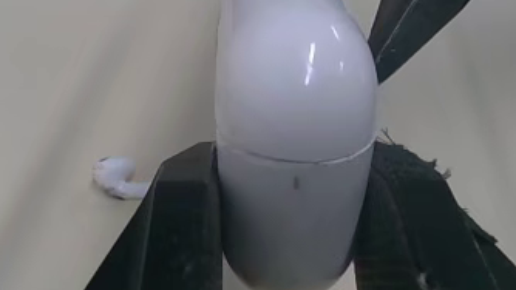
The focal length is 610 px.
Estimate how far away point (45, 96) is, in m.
0.292
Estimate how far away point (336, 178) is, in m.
0.073
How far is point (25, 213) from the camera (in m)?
0.233
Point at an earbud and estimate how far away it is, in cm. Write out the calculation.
Position in the image: (113, 181)
Opposite edges: (121, 156), (121, 199)
Size in pixels = 199 - 156 = 43 px
True size ~ 1.7 cm
Distance = focal length * true size / size in pixels = 610 * 1.7 / 43 = 24.1 cm
